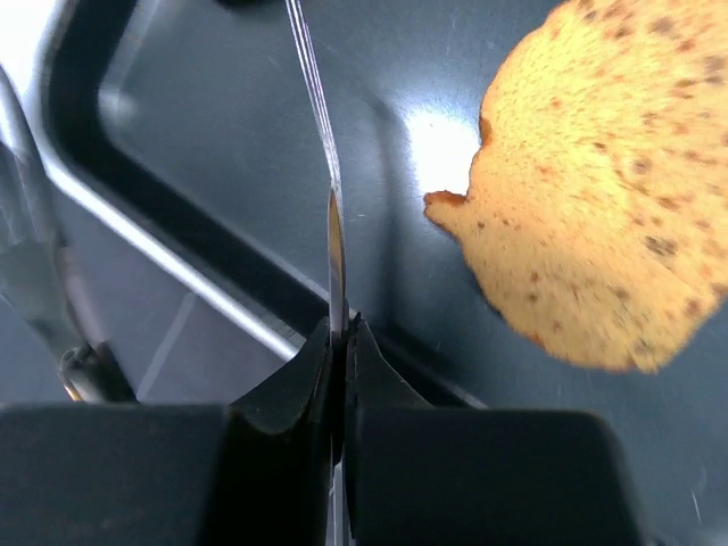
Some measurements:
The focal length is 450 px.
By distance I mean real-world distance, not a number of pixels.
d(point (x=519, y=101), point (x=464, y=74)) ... 3.3 centimetres
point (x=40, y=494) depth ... 3.1 centimetres
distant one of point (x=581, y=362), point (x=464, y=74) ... point (x=464, y=74)
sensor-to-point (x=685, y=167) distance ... 12.5 centimetres
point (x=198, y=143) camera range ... 18.7 centimetres
